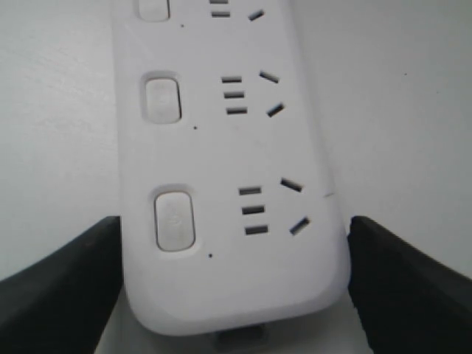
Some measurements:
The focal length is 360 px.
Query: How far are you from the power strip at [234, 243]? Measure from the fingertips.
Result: approx. 1.3 centimetres
